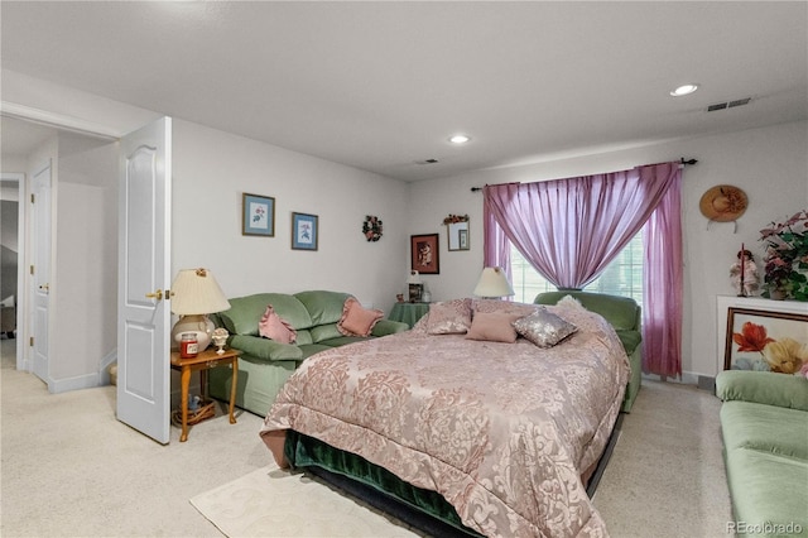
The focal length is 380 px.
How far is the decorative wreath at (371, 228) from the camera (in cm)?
523.4
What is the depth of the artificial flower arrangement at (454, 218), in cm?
528.9
